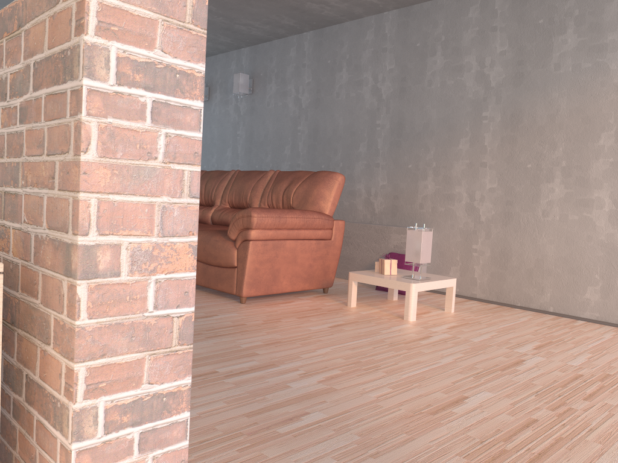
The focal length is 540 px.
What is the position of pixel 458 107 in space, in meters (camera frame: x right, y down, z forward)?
(1.22, -1.01, 4.37)

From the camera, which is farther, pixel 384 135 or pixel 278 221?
pixel 384 135

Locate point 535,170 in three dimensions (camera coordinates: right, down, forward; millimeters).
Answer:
(1661, -446, 3933)

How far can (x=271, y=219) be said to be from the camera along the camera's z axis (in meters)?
3.57

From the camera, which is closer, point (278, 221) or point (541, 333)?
point (541, 333)

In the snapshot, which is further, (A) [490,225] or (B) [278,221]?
(A) [490,225]

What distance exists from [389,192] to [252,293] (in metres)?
1.83

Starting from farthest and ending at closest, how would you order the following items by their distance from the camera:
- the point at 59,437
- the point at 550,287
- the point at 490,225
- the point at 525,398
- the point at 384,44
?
the point at 384,44 > the point at 490,225 > the point at 550,287 > the point at 525,398 > the point at 59,437

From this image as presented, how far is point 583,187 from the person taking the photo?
12.1 feet

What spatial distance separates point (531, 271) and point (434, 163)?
1.19 meters

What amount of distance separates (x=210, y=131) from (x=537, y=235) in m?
4.31

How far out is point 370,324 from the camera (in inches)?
127

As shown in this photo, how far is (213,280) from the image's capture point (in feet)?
12.5

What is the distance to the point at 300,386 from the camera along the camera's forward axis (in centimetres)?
210

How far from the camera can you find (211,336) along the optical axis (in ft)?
9.00

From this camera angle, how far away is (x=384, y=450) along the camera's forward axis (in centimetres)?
159

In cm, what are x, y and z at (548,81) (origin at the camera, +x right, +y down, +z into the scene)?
(173, -108, 386)

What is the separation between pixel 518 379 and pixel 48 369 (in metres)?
2.04

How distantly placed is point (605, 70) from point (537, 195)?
94 centimetres

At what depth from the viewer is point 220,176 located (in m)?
5.08

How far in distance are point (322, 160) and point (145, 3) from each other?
4674mm

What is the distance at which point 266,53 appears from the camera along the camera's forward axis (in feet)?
19.9

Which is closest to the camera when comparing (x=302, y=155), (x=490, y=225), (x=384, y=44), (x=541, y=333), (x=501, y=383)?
(x=501, y=383)
